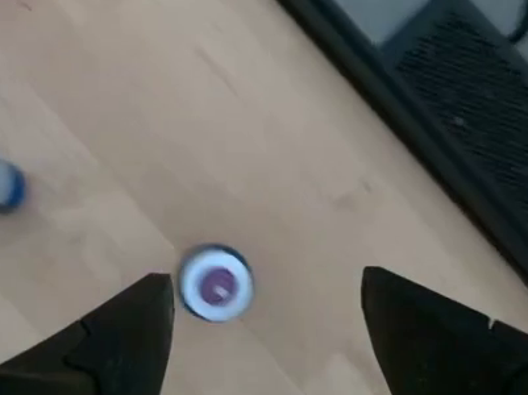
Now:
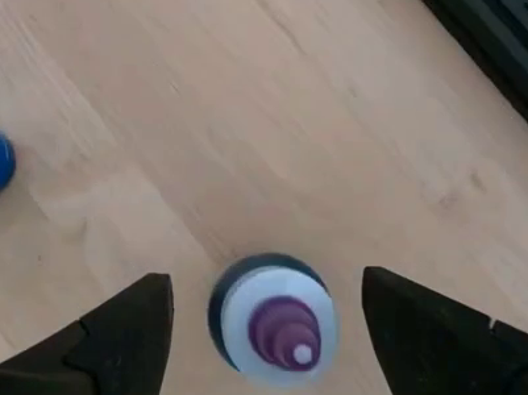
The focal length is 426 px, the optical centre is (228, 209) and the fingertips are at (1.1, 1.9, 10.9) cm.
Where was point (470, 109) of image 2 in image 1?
[361, 135]
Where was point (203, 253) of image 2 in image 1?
[169, 246]
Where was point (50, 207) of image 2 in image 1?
[55, 219]
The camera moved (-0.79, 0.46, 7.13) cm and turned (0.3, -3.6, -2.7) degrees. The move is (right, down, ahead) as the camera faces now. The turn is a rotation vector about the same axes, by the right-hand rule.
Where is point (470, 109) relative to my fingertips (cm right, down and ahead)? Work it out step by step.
In image 1: (361, 135)
Lens distortion: small
Corrected for the turn = (361, 135) rotated by (-0.3, 3.6, 2.7) degrees = (394, 143)
Disparity in x = 394 − 470 = -76 px
Pixels from centre = 394 − 228 = 166 px
Depth = (focal length × move right − pixels from centre × move ahead) ÷ disparity = (426 × (-0.79) − 166 × 7.13) ÷ (-76) = (-336.54 − 1183.58) ÷ (-76) = -1520.12 ÷ (-76) = 20.0 cm
Right of the camera = (x − centre x) × depth ÷ focal length = (470 − 228) × 20.0 ÷ 426 = 11.4 cm
Down from the camera = (y − centre y) × depth ÷ focal length = (109 − 209) × 20.0 ÷ 426 = -4.7 cm
Offset = (right, down, depth) − fingertips = (11.4, -4.7, 20.0) − (1.1, 1.9, 10.9) = (10.3, -6.6, 9.1) cm
Between the fingers? no
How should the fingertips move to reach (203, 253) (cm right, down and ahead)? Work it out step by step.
In image 1: (169, 246)
Lens distortion: small
Corrected for the turn = (169, 246) rotated by (-0.3, 3.6, 2.7) degrees = (194, 246)
Disparity in x = 194 − 203 = -9 px, too small to triangulate
Depth ≈ 19.0 cm
Right of the camera = (x − centre x) × depth ÷ focal length = (203 − 228) × 19.0 ÷ 426 = -1.1 cm
Down from the camera = (y − centre y) × depth ÷ focal length = (253 − 209) × 19.0 ÷ 426 = 2.0 cm
Offset = (right, down, depth) − fingertips = (-1.1, 2.0, 19.0) − (1.1, 1.9, 10.9) = (-2.2, 0.1, 8.1) cm
Between the fingers? no
